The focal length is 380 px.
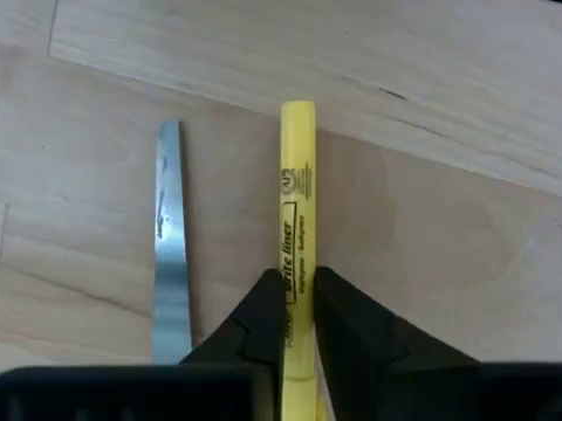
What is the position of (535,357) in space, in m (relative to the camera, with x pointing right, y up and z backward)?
(0.065, -0.038, -0.099)

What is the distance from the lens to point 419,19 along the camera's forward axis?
83mm

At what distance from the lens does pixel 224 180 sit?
86 mm

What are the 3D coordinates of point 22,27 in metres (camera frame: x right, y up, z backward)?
(-0.057, 0.041, -0.080)

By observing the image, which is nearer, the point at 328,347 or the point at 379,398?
the point at 379,398

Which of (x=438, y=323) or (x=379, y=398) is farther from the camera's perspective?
(x=438, y=323)

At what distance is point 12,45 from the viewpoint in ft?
0.27

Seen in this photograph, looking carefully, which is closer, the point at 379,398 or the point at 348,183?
the point at 379,398

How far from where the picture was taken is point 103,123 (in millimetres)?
85

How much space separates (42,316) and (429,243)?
9.7cm

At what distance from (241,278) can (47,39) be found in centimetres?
6.9

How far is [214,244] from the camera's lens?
8.7cm

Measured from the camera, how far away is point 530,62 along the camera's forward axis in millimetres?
84

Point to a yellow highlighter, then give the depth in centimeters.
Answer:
[295,200], 8.9 centimeters

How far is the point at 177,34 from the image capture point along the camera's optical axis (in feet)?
0.27

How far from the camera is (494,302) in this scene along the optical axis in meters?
0.10

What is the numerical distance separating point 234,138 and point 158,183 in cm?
2.1

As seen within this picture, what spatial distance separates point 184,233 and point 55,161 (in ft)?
0.11
